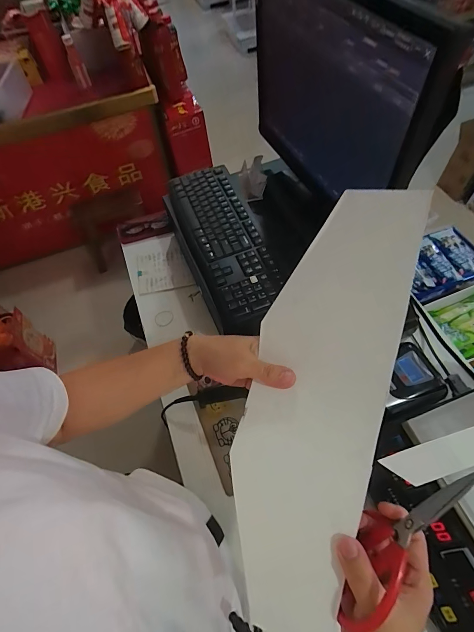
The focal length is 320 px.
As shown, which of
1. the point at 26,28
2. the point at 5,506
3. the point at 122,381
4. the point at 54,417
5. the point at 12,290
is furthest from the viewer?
the point at 12,290

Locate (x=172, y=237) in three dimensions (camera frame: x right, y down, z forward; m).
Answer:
(-0.175, -0.201, 0.875)

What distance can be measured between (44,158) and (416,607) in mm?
1943

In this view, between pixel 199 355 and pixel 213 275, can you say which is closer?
pixel 199 355

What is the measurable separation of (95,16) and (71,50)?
0.17m

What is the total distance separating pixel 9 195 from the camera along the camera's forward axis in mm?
1624

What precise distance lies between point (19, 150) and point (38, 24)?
0.55 m

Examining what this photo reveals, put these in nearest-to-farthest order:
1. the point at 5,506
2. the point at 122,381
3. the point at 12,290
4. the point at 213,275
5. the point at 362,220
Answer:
the point at 5,506 < the point at 362,220 < the point at 122,381 < the point at 213,275 < the point at 12,290

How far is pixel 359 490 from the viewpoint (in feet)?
0.83

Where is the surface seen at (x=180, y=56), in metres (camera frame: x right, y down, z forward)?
(-0.276, -1.233, 1.638)

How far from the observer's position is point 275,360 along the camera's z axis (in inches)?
12.34

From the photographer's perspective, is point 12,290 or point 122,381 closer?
point 122,381

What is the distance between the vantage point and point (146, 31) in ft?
4.51

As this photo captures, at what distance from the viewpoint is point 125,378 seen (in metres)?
0.35

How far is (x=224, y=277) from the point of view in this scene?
61.3cm

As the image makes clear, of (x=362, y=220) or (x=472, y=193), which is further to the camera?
(x=472, y=193)

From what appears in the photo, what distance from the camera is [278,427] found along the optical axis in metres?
0.30

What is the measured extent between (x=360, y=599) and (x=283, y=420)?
0.14 meters

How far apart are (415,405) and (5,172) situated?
1.88 meters

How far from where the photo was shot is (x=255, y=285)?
596 mm

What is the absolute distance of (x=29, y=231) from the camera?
6.035 ft

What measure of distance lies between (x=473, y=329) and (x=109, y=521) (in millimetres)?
808

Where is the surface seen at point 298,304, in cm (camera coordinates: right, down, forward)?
(5.9, -0.7, 30.7)
